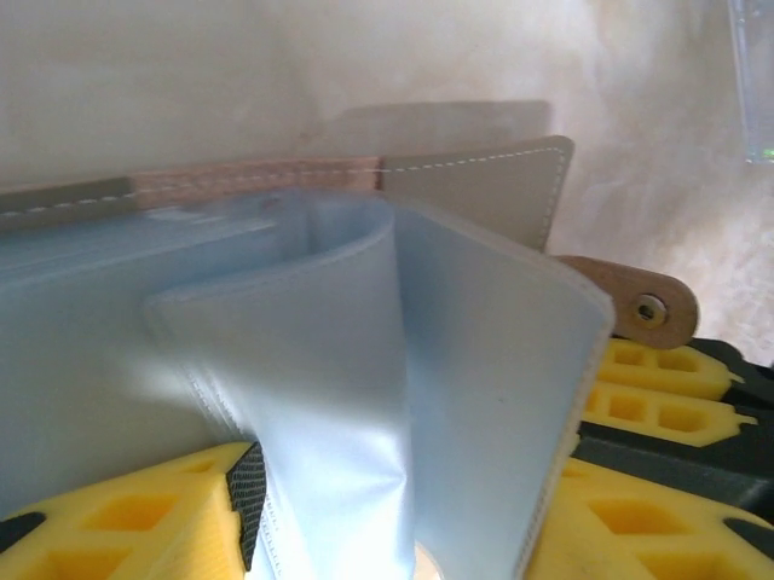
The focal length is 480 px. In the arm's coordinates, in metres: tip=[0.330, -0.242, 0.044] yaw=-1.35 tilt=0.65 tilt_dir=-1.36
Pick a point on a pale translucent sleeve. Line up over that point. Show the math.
Pale translucent sleeve: at (363, 364)
Where the gripper would land: (360, 444)
Gap right in the picture ≈ 0.002 m
Gap up in the picture ≈ 0.019 m
Picture right, in the arm's axes = (cos(yaw), sin(yaw)) = (cos(-1.35), sin(-1.35)) = (0.219, -0.976)
Picture up, in the arm's axes = (-sin(yaw), cos(yaw)) = (0.976, 0.219)
Move = gap right × picture right + gap up × picture up = 0.002 × (0.219, -0.976) + 0.019 × (0.976, 0.219) = (0.019, 0.002) m
Target = tip + move = (0.330, -0.242) + (0.019, 0.002) = (0.349, -0.240) m
Distance to move = √(0.019² + 0.002²) = 0.019 m
Lined up before moving (within 0.02 m)? 0.019 < 0.02, so yes
